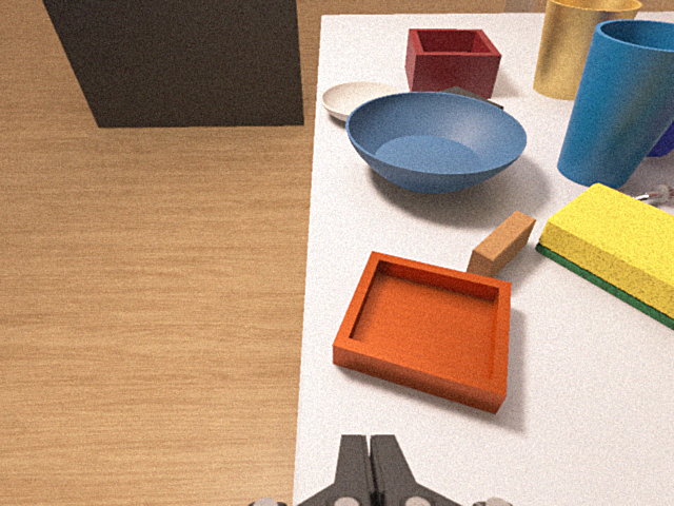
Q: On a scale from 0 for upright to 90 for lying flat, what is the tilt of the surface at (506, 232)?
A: 90 deg.
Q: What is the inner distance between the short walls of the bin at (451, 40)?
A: 3 inches.
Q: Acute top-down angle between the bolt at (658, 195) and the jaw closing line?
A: 14 deg.
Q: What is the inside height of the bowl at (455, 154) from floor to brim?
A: 1 inch.
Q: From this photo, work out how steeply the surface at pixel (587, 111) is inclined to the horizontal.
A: 84 deg.
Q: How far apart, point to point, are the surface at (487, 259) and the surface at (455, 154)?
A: 5 inches.
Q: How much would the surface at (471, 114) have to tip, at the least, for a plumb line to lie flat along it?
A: 34 deg.
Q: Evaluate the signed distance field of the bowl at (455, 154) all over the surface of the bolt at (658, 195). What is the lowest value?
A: 3 inches.
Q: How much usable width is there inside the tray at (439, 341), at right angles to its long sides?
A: 2 inches.
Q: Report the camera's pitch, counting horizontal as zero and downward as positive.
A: 43 deg.
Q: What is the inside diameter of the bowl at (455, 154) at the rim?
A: 5 inches.
